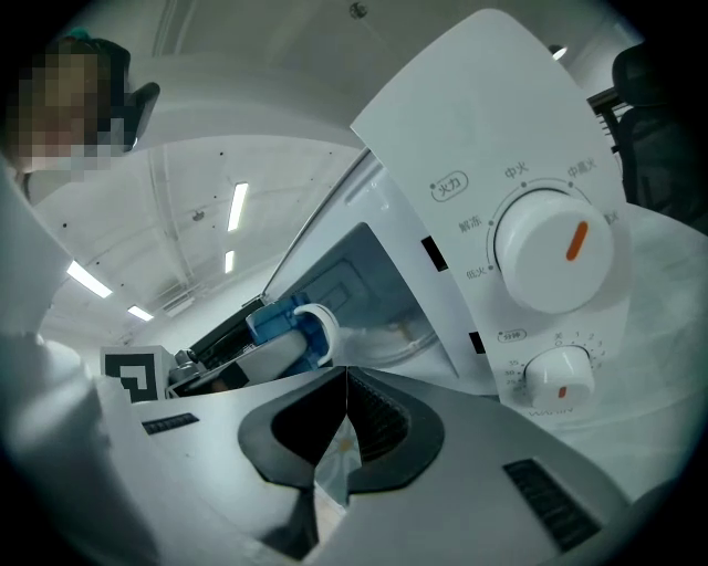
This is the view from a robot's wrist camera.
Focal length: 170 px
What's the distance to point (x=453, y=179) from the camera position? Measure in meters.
The depth is 0.050 meters.
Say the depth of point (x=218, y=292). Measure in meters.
Around 4.462 meters.
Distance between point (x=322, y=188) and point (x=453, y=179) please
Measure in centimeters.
I get 521.7 centimeters.
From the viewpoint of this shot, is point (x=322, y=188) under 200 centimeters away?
No.
